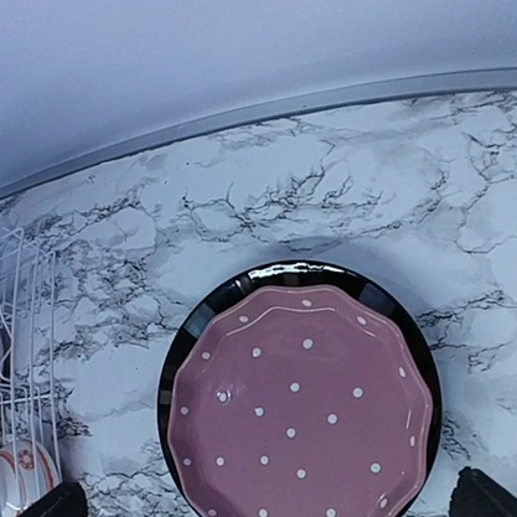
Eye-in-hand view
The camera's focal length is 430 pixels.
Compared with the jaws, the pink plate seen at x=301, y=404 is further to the right in the image.
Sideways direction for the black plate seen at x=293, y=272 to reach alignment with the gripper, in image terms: left.
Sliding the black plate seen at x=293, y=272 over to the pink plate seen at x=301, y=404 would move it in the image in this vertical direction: down.
